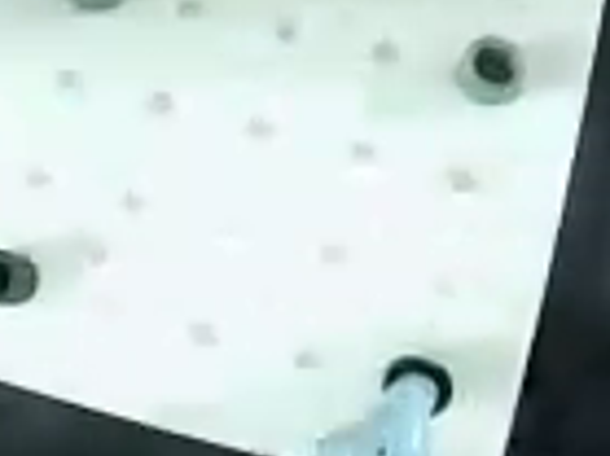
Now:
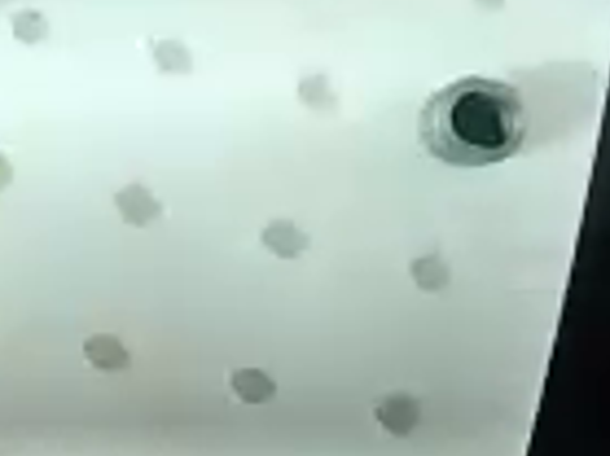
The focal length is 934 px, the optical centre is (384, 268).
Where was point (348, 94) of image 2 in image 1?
[407, 55]
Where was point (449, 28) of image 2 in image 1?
[479, 12]
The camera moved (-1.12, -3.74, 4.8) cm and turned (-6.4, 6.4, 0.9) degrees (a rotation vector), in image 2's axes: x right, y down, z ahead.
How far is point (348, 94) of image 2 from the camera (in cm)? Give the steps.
In image 1: (407, 55)
Lens distortion: small
Without the rotation = (407, 55) rotated by (6.4, -6.4, -0.9) degrees = (297, -59)
Parallax in y = -59 − 94 = -153 px
Pixels from centre = -59 − 268 = -327 px
Depth = (focal length × move down − pixels from centre × move ahead) ÷ parallax = (934 × (-3.74) − (-327) × 4.8) ÷ (-153) = (-3493.16 − (-1569.6)) ÷ (-153) = -1923.56 ÷ (-153) = 12.6 cm
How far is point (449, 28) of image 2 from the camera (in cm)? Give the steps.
In image 1: (479, 12)
Lens distortion: too large to triangulate
Estimated depth ≈ 12.6 cm
